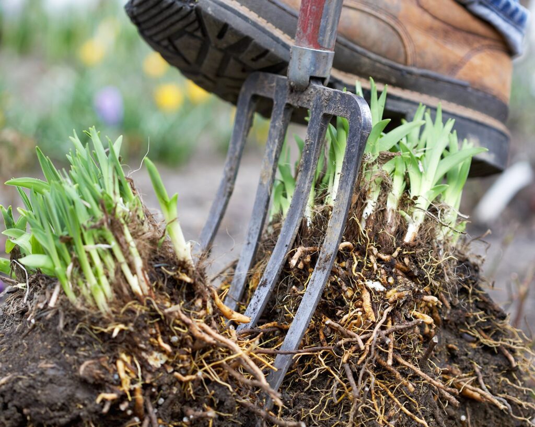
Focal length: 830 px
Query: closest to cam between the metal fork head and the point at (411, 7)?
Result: metal fork head
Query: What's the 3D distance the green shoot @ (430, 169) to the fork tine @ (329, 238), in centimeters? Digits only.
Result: 9.9
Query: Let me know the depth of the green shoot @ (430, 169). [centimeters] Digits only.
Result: 63.1
